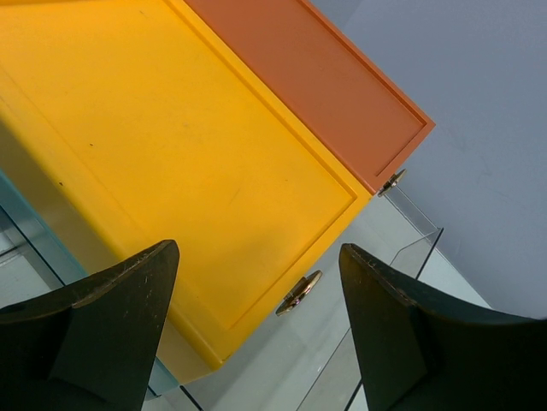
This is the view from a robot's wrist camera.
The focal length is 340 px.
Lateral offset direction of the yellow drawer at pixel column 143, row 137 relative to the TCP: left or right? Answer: left
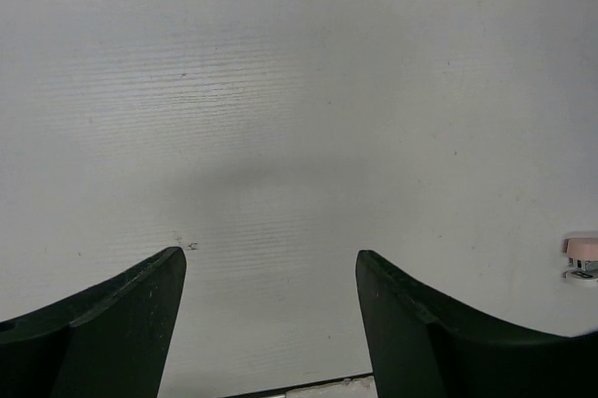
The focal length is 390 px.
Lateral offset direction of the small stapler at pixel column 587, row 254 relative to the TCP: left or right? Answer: right
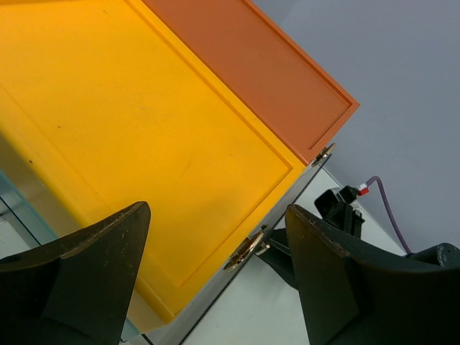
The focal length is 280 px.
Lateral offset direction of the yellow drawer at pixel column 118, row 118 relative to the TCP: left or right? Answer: left
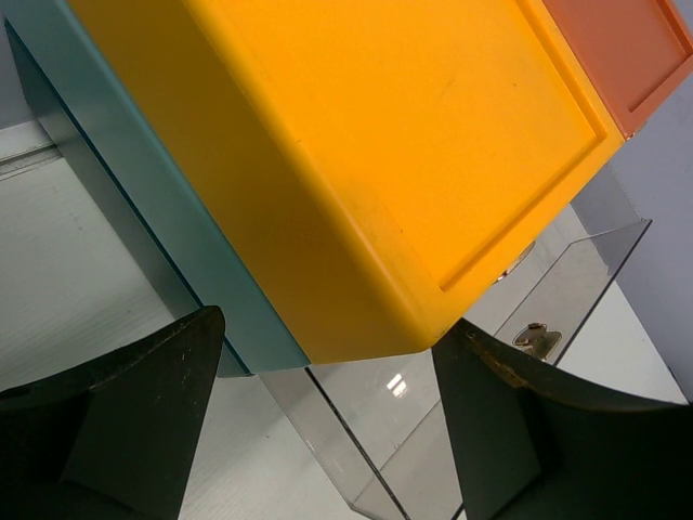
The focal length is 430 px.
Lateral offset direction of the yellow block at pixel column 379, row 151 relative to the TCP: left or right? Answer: right
